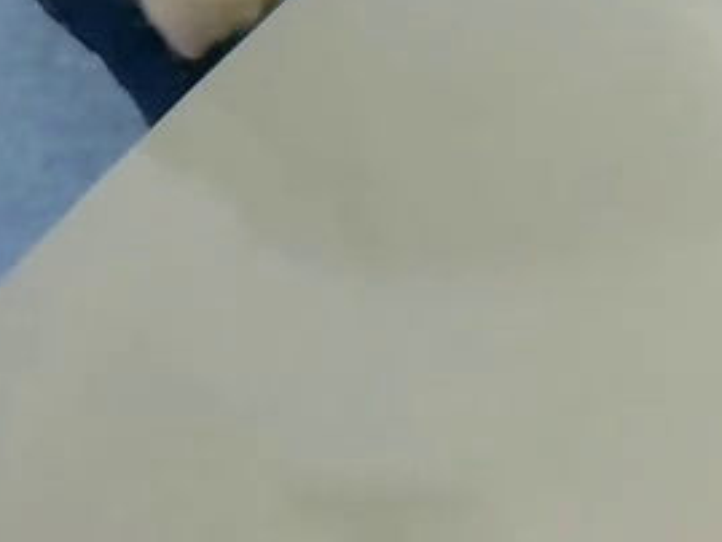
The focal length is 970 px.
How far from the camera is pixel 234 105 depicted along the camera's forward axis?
1.735 feet

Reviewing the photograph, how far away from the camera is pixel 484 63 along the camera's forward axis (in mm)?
532

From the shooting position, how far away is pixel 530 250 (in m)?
0.50

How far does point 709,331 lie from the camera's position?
1.571ft

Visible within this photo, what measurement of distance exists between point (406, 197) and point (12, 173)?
1.29 m

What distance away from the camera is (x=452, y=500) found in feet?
1.50

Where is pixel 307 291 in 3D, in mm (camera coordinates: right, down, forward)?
(-27, 10, 493)

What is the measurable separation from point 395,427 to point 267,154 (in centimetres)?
16.2

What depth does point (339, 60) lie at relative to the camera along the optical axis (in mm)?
537

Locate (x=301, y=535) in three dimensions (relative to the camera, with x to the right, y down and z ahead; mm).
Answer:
(-27, 126, 454)

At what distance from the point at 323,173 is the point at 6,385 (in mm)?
201

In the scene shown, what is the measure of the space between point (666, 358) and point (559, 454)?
0.244 ft

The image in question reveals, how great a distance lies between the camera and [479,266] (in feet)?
1.62

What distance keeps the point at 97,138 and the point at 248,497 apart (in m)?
1.29

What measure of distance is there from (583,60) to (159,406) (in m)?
0.30

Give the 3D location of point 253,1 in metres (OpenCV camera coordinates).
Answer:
(-0.067, -0.178, 0.624)

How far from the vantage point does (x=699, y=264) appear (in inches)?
19.31

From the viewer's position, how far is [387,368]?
0.48 metres
